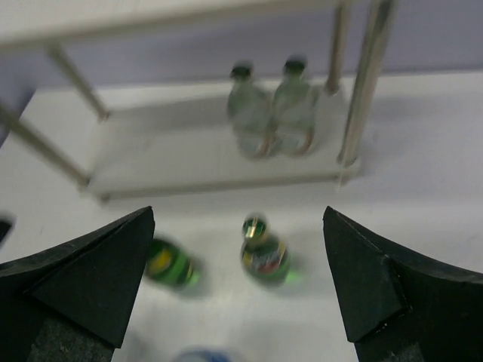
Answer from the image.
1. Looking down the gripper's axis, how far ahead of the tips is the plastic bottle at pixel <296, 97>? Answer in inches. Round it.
about 10 inches
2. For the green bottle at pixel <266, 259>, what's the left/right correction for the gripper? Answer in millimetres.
26 millimetres right
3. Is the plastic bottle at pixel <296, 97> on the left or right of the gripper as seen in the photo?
right
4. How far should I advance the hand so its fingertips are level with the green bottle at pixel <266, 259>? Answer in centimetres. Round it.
about 7 centimetres
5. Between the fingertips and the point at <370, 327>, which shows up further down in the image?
the point at <370, 327>
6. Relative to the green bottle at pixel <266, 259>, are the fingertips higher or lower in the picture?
higher
